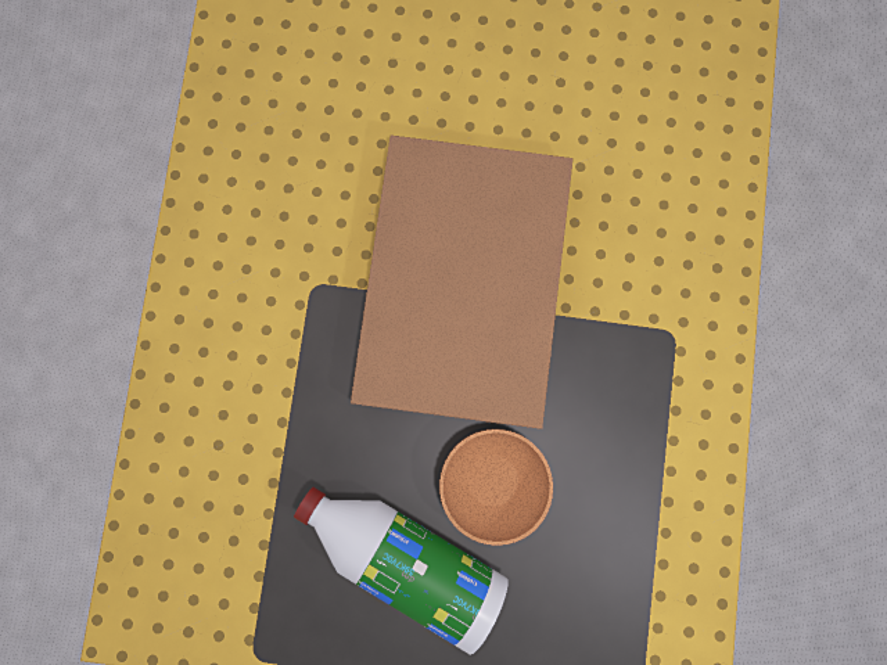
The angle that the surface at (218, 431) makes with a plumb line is 90°.
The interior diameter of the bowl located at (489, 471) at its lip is 9.2 centimetres.
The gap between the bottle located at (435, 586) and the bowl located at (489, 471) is 1.5 centimetres.
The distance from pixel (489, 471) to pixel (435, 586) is 11.6 centimetres.
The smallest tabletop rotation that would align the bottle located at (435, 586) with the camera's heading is 57°.
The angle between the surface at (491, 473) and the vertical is 90°.
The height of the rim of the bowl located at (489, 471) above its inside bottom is 3.9 centimetres.
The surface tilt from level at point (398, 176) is 0°.
